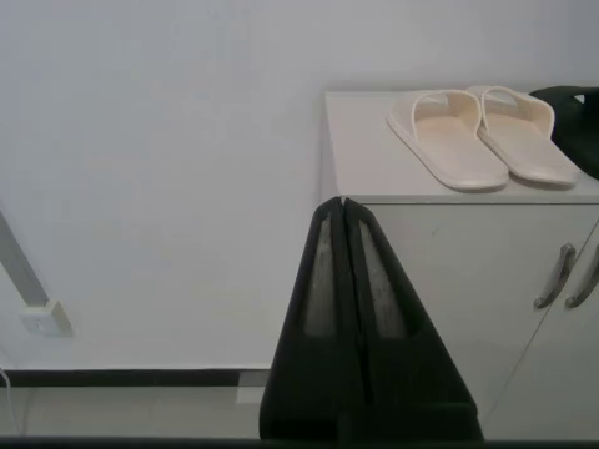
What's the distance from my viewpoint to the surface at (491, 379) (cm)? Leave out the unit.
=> 45.5
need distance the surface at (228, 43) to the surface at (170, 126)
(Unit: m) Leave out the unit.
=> 0.125
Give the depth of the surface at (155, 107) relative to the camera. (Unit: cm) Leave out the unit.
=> 49.0
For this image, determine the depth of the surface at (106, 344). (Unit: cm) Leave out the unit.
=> 74.7
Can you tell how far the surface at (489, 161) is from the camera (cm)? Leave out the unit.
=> 31.6
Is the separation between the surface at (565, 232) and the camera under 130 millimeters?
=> No.
